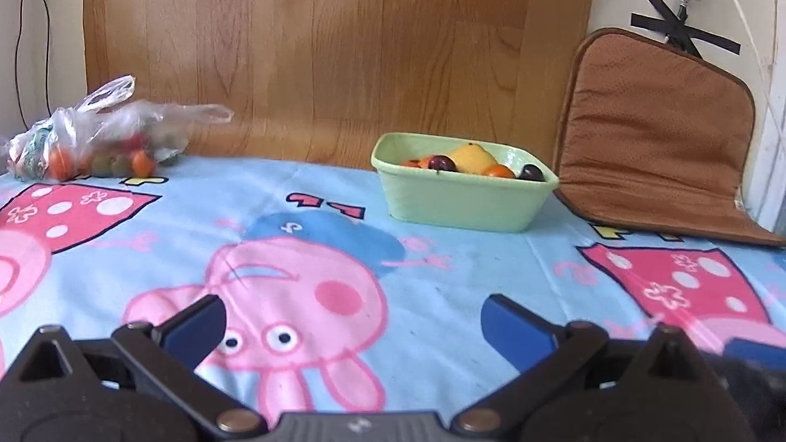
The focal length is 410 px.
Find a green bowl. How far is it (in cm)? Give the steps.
Position in the image: (461, 200)
Edge pixels: (377, 174), (551, 193)
Apparent span = √((551 − 377)² + (193 − 174)²) = 175 px
True span ≈ 15.2 cm
Distance = focal length × true span / apparent span = 410 × 15.2 / 175 = 35.6 cm
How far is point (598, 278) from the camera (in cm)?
27.4
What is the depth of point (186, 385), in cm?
6.9
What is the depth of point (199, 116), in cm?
49.5
